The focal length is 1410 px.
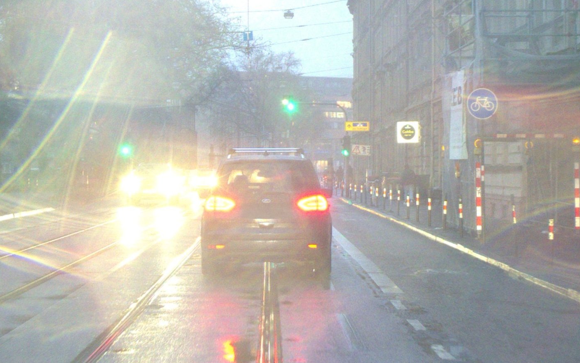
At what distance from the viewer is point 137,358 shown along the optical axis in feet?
37.5

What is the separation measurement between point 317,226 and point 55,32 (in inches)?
1497

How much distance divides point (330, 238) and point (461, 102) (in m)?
9.39

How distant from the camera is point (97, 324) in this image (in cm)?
1375

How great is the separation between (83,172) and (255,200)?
43.3 metres

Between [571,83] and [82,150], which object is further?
[82,150]

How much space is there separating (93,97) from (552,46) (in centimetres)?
3436

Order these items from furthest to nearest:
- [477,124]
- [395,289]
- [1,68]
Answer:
[1,68], [477,124], [395,289]

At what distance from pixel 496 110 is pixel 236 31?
18.5 meters

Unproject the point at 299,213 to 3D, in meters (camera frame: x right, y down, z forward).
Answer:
(0.12, 0.42, 18.93)

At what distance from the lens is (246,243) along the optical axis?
61.9 ft

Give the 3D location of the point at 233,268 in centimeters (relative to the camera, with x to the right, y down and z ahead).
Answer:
(-75, 116, 1886)

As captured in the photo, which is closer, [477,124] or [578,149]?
[477,124]

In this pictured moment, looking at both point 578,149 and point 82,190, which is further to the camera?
point 82,190

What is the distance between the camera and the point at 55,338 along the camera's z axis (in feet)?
40.8

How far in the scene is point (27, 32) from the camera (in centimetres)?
5456

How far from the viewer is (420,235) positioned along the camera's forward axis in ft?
90.6

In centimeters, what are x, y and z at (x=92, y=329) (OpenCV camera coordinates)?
(-189, 140, 1349)

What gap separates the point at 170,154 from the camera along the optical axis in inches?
741

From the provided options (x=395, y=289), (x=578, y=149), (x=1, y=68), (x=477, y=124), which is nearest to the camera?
(x=395, y=289)

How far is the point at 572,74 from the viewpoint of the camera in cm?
2913

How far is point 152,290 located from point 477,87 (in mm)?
11802

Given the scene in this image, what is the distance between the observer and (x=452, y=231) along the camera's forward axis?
27.5 metres
